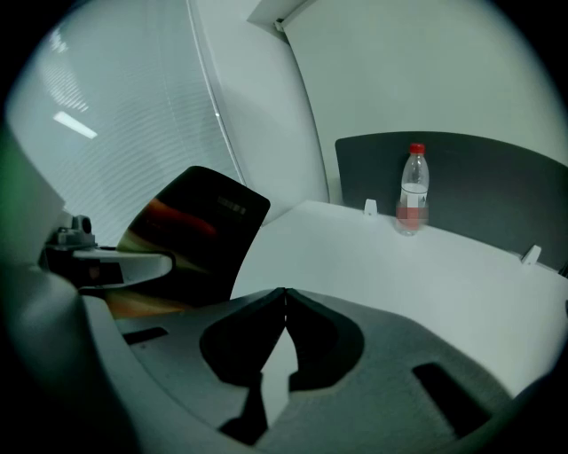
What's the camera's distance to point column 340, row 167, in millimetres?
407 millimetres

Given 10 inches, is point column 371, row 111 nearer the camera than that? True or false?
False

